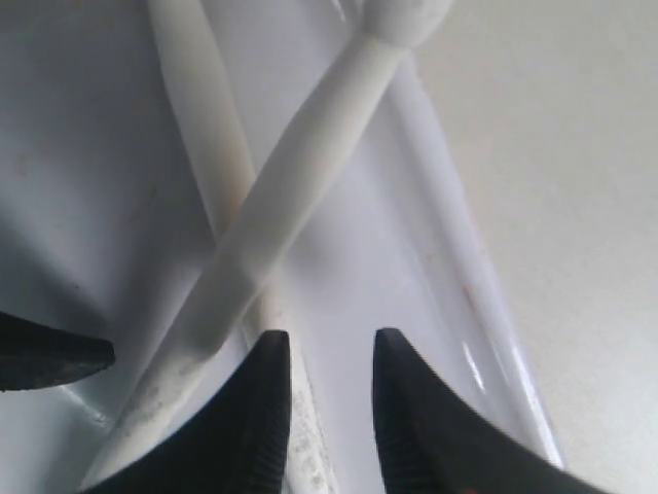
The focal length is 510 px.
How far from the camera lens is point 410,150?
12.8cm

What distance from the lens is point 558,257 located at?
0.459 feet

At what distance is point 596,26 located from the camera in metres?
0.120

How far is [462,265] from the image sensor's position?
0.451ft

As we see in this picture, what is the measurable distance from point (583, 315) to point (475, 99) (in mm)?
70

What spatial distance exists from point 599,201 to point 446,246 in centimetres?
4.1

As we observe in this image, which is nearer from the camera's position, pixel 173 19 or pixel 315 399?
pixel 173 19

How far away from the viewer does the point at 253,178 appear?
13.2 centimetres

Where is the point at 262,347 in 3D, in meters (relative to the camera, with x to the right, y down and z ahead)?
(-0.013, 0.025, 0.105)

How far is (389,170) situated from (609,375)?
0.301 feet

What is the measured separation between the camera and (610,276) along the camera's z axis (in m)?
0.141

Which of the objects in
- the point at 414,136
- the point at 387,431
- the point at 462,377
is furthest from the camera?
the point at 462,377

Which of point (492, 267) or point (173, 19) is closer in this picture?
point (173, 19)

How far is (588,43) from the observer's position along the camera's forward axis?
0.121 m

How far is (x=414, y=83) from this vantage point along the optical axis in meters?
0.122

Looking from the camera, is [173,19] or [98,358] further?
[98,358]

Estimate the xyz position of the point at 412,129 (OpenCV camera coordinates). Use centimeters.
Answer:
(2.1, -2.4, 12.6)

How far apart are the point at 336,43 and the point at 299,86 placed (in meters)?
0.014

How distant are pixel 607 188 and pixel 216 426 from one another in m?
0.112

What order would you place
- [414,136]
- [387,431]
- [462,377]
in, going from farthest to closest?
[462,377]
[414,136]
[387,431]

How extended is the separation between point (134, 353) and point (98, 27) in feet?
0.308

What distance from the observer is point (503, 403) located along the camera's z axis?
0.152m

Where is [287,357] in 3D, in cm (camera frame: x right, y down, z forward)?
(-0.8, 2.7, 10.4)
